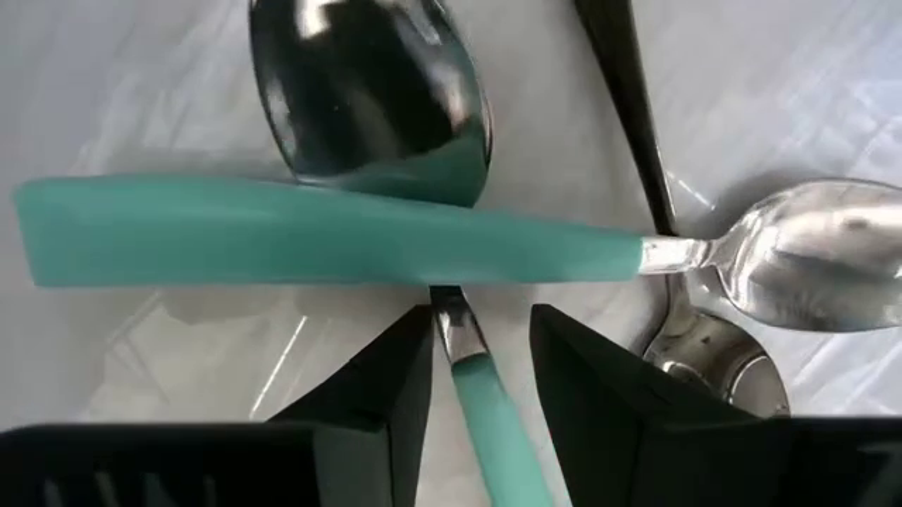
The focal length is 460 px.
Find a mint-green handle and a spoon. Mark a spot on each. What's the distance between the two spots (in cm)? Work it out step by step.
Mint-green handle: pixel (130, 230), depth ≈ 6.4 cm
Spoon: pixel (702, 349), depth ≈ 10.1 cm
Offset in the image plane ≈ 10.3 cm
Depth offset = 10.1 - 6.4 = 3.7 cm
Straight-line distance = √(offset in the image plane² + depth offset²) = √(10.3² + 3.7²) = 10.9 cm
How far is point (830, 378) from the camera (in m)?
0.11
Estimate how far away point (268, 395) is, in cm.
9.4
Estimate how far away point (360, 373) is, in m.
0.07
